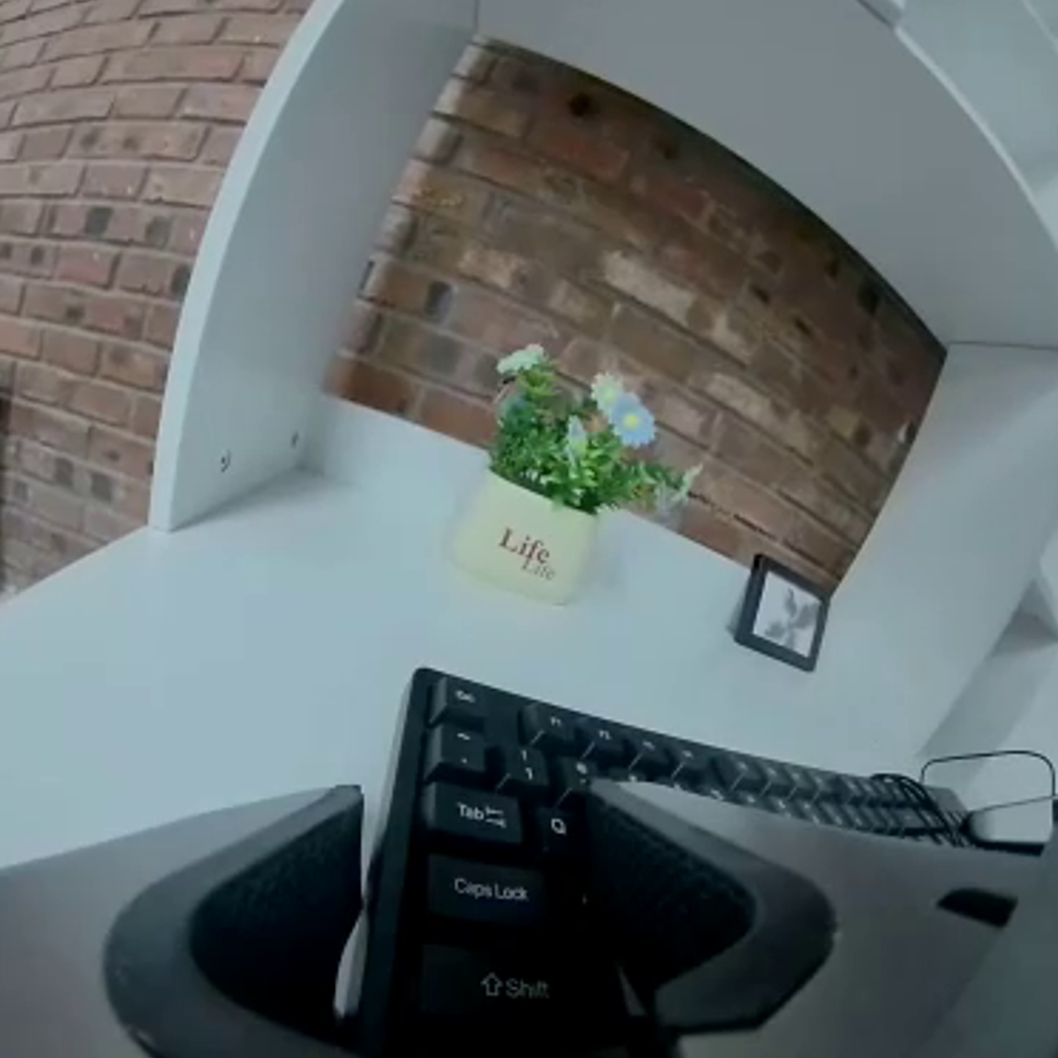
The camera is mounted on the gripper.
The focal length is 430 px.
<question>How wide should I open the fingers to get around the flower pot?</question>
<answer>Approx. 2.8 inches.</answer>
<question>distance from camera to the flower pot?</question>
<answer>Approx. 12.4 inches.</answer>
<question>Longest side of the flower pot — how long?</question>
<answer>Approx. 4.3 inches.</answer>
